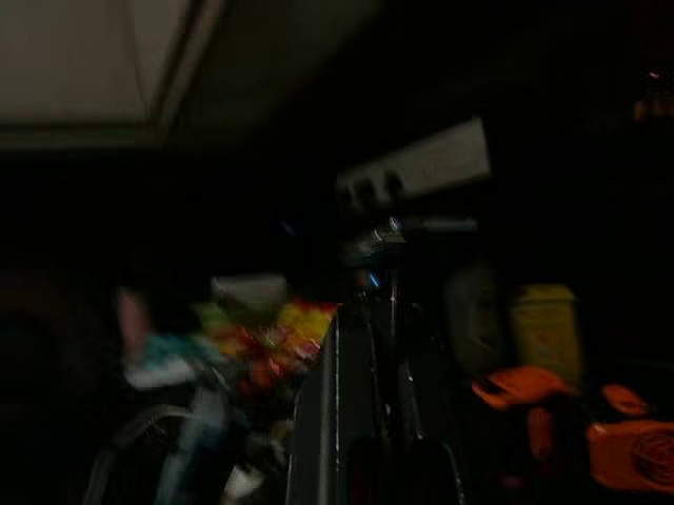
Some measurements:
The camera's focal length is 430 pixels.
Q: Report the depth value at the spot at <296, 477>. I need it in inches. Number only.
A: 2.5
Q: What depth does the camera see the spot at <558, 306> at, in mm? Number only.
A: 468
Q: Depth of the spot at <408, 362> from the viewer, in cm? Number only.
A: 7.8
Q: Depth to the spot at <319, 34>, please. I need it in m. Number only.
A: 0.724
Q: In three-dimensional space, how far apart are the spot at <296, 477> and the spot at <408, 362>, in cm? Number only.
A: 2.8
